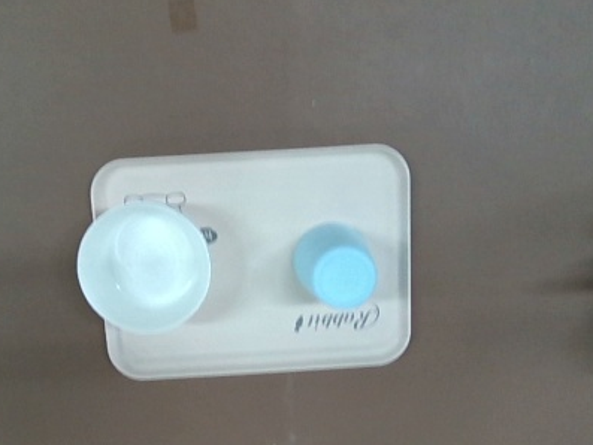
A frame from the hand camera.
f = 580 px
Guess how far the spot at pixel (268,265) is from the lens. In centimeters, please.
Its depth is about 57.5cm.
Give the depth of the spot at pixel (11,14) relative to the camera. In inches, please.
20.5in or so.
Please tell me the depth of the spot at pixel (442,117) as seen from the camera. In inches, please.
Roughly 22.6in.
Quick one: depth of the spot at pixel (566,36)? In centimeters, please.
That's 57.7cm.
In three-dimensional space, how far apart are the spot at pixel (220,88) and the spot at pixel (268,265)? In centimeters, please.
The distance is about 17.5cm.
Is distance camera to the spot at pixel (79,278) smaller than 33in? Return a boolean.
True
